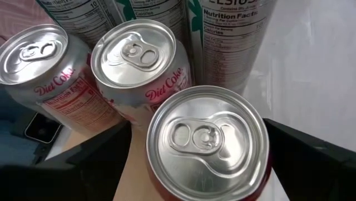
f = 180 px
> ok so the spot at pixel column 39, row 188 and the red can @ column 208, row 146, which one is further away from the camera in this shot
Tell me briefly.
The red can @ column 208, row 146, I'd say.
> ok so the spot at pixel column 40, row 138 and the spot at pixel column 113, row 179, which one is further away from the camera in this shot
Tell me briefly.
The spot at pixel column 40, row 138, I'd say.
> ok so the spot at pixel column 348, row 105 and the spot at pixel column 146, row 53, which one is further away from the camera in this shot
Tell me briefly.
The spot at pixel column 348, row 105, I'd say.
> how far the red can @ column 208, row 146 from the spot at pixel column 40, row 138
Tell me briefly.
roughly 10.5 in
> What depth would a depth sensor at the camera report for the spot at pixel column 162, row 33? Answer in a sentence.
It's 4.5 in away.
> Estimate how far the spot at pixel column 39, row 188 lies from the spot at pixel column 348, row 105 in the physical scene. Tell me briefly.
Around 13.0 in.
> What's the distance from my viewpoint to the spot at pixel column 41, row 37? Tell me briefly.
Roughly 5.1 in from the viewpoint.
